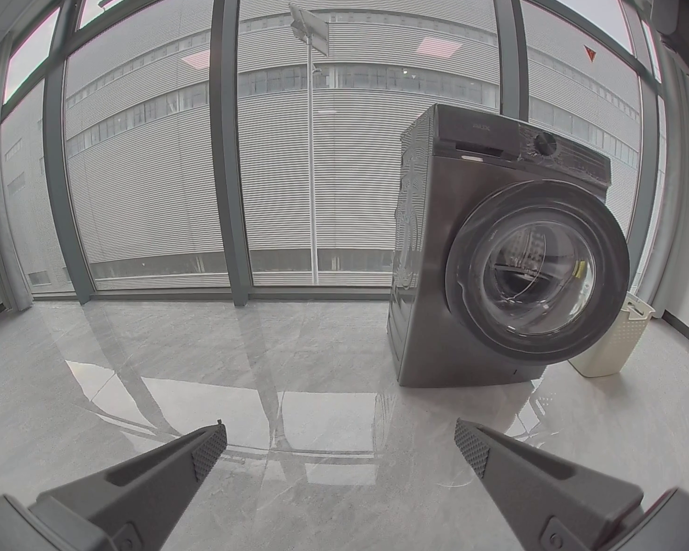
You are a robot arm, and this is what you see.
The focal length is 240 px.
Need depth of pixel x=432, y=178 from the camera. Round it. -> 21 inches
Does the camera see pixel x=236, y=270 at a greater distance than pixel x=320, y=521? True or false? -> True
Which is farther from the spot the photo was taken from, pixel x=374, y=333 or pixel x=226, y=276? -> Pixel x=226, y=276
